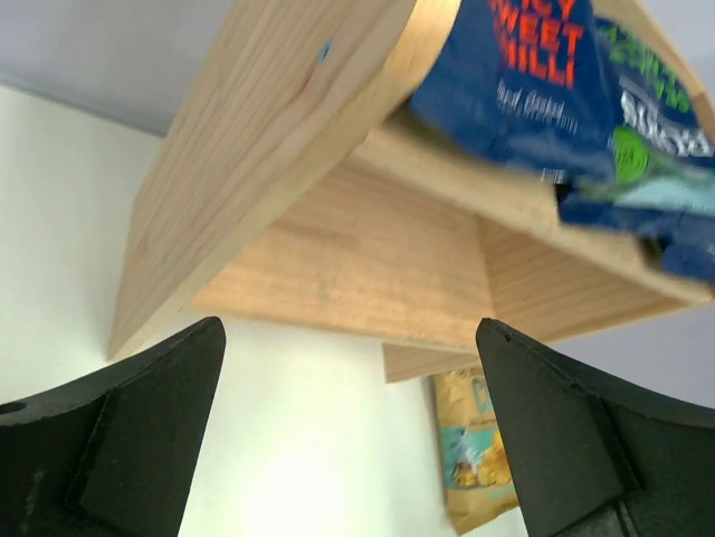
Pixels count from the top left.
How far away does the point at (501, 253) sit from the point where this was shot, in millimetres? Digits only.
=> 547
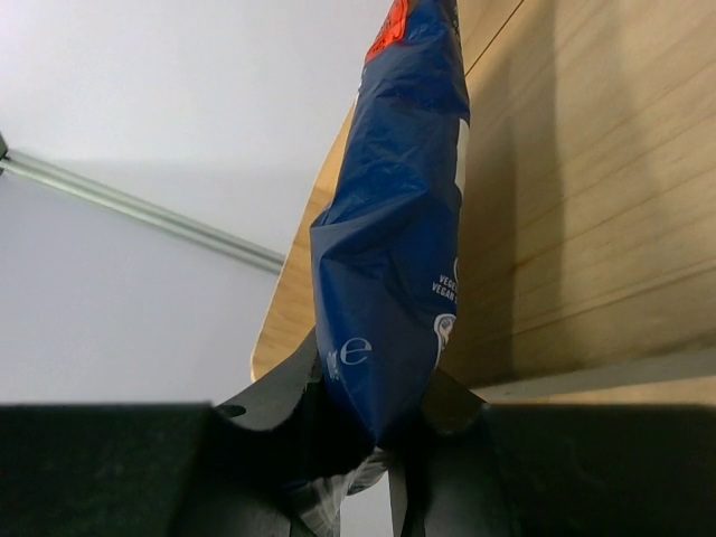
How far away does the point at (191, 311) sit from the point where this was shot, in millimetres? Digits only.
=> 744
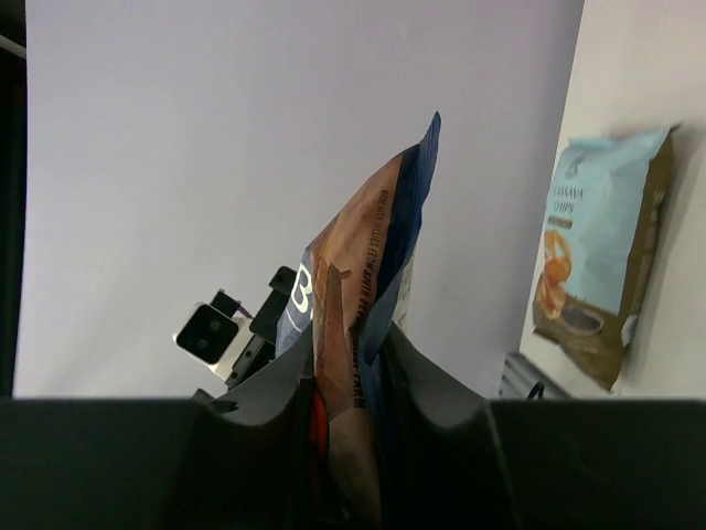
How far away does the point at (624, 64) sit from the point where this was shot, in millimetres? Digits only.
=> 543
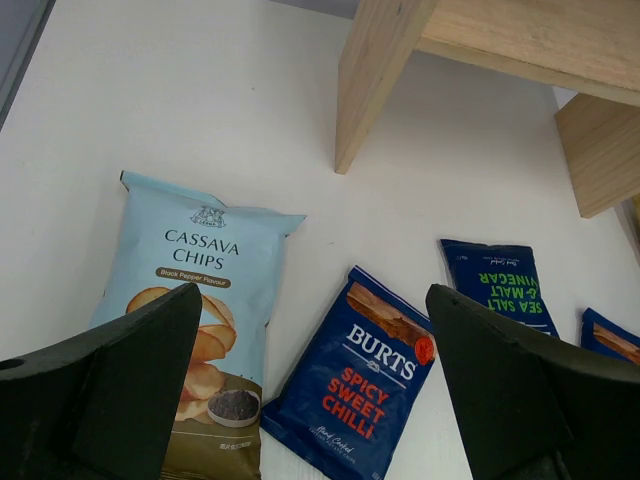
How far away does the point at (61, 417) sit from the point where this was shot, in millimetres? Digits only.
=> 69
